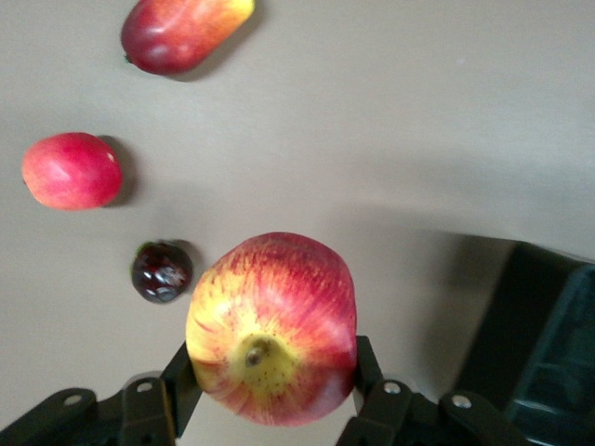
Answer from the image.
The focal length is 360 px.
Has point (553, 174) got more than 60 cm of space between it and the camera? no
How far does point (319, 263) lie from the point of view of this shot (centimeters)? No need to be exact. about 13 cm
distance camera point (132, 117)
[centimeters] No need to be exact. about 36 cm
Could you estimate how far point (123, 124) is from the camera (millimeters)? about 367 mm
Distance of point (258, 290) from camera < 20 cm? yes
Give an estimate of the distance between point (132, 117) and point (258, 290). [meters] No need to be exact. about 0.32 m
